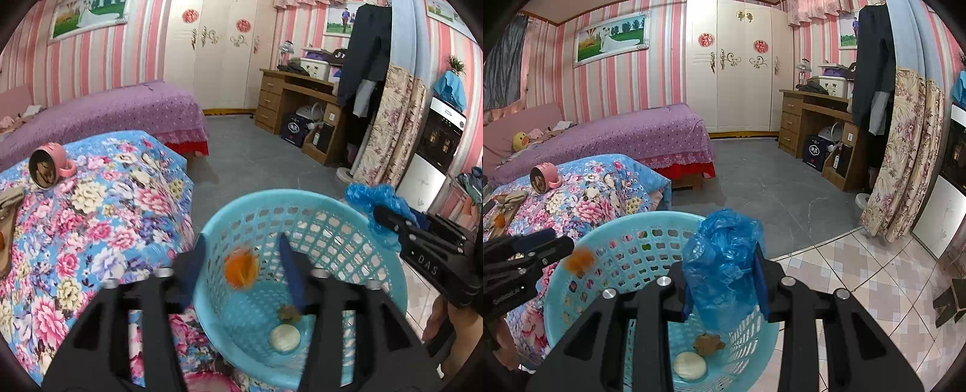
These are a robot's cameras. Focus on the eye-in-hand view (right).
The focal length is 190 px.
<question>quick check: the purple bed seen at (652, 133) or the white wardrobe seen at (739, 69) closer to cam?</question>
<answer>the purple bed</answer>
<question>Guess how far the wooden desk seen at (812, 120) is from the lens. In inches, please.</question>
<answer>roughly 65 in</answer>
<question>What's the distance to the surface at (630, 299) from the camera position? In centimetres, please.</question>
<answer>roughly 7 cm</answer>
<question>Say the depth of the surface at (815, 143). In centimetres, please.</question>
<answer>roughly 161 cm</answer>
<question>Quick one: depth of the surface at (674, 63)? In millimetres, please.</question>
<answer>roughly 2219 mm</answer>
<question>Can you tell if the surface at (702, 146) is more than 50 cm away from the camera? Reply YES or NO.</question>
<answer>YES</answer>
